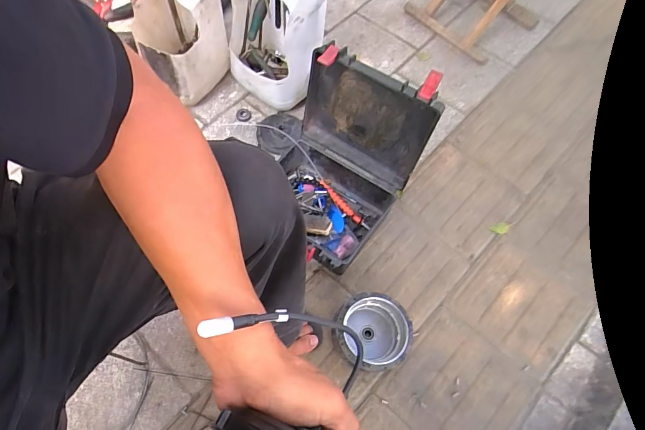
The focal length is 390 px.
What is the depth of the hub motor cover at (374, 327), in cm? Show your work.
Edge pixels: (336, 332), (413, 332)
Real size ≈ 15.8 cm
Apparent size = 413 − 336 = 77 px
Depth = focal length × real size ÷ apparent size = 390 × 15.8 ÷ 77 = 80.0 cm
